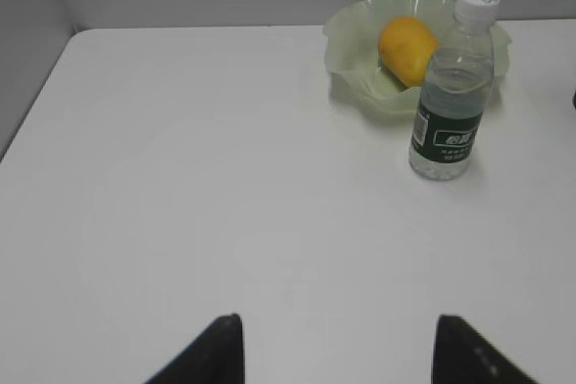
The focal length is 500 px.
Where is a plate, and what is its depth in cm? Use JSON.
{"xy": [350, 41], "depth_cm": 59.6}
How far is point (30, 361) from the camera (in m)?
0.358
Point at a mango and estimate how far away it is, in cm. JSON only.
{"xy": [406, 49], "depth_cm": 55.5}
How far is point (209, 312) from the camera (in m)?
0.385
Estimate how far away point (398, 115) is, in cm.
55.2
